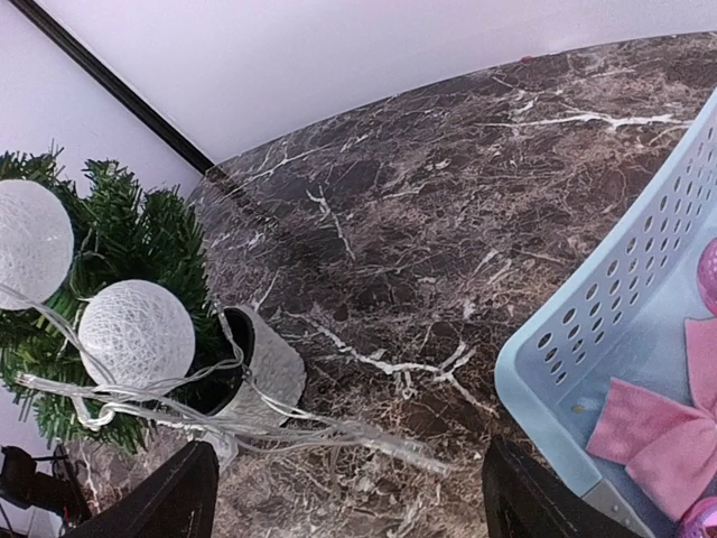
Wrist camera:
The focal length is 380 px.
<question>Suppose the arm on whichever side of the frame is closer handles the white glittery ball ornament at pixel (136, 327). Is that the left-side arm?</question>
<answer>yes</answer>
<question>Trimming the image from the bottom edge upward, which of the white glittery ball ornament or the white textured ball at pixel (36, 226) stays visible longer?</question>
<answer>the white textured ball</answer>
<question>From the camera's view, does the foliage add to the count of things on the gripper's right side?</question>
<answer>no</answer>
<question>In a 1x2 grid whose cells are indexed by increasing x, which cell contains the white textured ball, column 1 or column 0?</question>
<answer>column 0</answer>
